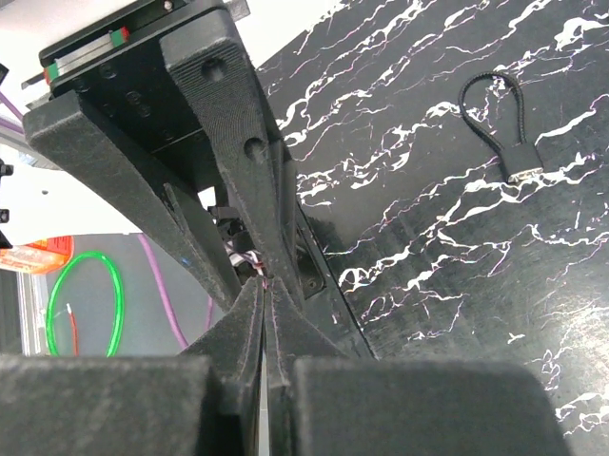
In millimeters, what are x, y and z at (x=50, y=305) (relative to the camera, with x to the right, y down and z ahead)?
(-459, 140, 706)

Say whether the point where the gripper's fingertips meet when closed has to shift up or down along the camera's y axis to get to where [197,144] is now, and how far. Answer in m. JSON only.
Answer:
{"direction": "up", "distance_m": 0.056}

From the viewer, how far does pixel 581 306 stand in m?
0.393

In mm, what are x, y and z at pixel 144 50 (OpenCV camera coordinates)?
(-49, -54, 121)

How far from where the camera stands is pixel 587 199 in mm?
415

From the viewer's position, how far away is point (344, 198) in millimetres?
523

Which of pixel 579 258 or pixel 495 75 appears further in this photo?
pixel 495 75

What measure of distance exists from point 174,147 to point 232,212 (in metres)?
0.244

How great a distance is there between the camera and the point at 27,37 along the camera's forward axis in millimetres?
116

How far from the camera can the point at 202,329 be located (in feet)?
1.838

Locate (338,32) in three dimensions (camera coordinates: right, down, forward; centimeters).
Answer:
(4.7, -28.1, 59.9)

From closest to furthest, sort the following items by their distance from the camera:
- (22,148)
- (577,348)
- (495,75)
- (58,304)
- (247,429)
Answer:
(247,429)
(577,348)
(495,75)
(22,148)
(58,304)

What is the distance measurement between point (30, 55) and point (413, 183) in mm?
426

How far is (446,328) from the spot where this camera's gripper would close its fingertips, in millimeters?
337

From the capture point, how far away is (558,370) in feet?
1.267

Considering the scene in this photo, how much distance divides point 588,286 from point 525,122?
0.588 feet

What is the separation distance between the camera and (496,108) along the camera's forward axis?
0.475 metres

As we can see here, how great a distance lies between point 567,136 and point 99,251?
2.248ft

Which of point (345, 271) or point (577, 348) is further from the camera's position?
point (345, 271)

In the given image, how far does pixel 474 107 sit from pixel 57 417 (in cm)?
52.4

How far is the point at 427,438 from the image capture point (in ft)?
0.102

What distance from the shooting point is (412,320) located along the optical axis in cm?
44.9

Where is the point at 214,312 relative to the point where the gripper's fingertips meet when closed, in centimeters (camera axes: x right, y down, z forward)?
(-11.0, 9.5, 41.0)

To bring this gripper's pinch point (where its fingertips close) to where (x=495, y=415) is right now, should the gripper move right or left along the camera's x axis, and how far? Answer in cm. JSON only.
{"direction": "right", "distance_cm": 2.9}

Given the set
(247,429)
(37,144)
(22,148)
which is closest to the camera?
(247,429)

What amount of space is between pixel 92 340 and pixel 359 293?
1.474 ft

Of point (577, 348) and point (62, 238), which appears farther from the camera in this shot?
point (62, 238)
